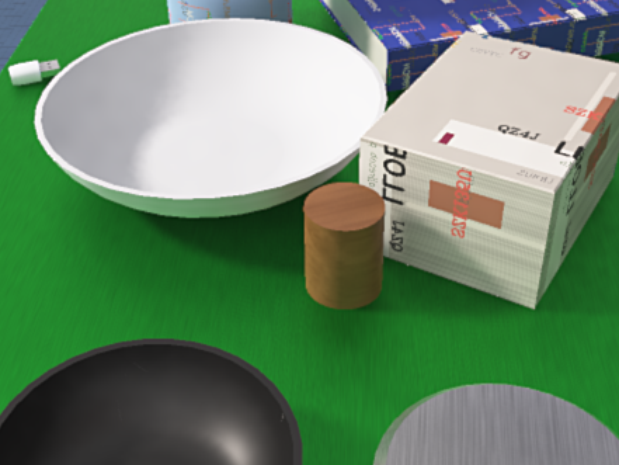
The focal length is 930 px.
### What's the as-the-crow-flies distance from the box seen at <497, 162> to the bowl seen at <211, 115>? Answer in cm. No need to be exact.
20

### What's the as-the-crow-flies distance from the spot at <484, 214> to the USB stick seen at <32, 72>? Answer in cm. No need to be exact.
31

### What's the as-the-crow-flies distance from the spot at <76, 283> to the spot at <66, 299>? Answer in cm. No need to be exact.
1

### What's the as-the-crow-flies distance from the spot at <543, 190> to the spot at <578, 211>? Answer in cm. No need to be exact.
6

